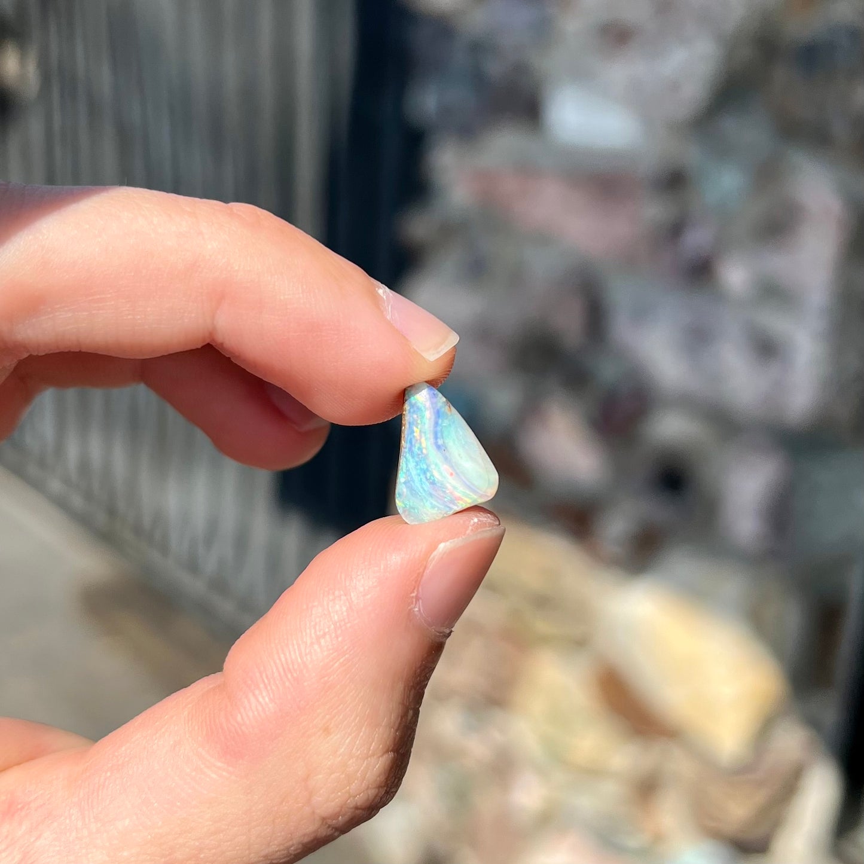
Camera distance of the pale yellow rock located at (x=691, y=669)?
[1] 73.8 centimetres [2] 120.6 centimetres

1

